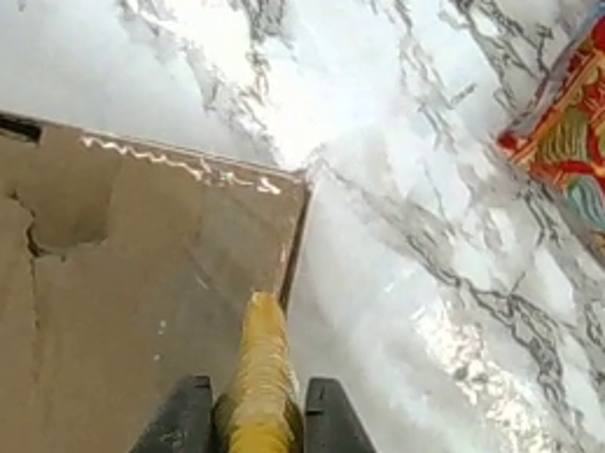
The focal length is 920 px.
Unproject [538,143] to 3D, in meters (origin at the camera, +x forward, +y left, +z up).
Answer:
(0.258, -0.066, 0.023)

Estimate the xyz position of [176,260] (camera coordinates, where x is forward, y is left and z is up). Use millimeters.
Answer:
(203, 28, -8)

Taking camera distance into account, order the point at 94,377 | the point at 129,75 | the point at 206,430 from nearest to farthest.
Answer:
1. the point at 206,430
2. the point at 94,377
3. the point at 129,75

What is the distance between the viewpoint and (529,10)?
27.2cm

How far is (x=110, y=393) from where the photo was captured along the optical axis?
7.97 inches

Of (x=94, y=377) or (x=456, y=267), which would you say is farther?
(x=456, y=267)

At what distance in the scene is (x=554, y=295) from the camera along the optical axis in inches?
10.82

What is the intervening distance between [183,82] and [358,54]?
52 millimetres

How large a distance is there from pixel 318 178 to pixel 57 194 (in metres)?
0.090

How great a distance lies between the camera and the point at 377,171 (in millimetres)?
272

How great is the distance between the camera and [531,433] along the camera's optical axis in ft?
0.904

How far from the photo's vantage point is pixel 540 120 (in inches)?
10.19

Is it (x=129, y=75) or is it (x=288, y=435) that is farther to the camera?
(x=129, y=75)

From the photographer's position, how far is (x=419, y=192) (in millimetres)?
272

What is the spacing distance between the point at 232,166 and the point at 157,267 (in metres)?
0.028

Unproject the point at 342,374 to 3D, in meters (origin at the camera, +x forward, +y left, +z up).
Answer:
(0.273, -0.012, -0.045)

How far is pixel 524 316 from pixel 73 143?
144 mm

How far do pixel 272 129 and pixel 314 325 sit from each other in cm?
5.9

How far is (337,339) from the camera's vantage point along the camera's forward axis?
27.3 cm

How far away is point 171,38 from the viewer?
26.9 cm

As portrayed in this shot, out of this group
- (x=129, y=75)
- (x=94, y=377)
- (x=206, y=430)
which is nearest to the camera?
(x=206, y=430)

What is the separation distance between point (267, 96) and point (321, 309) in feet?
0.211

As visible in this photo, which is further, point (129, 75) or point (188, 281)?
point (129, 75)
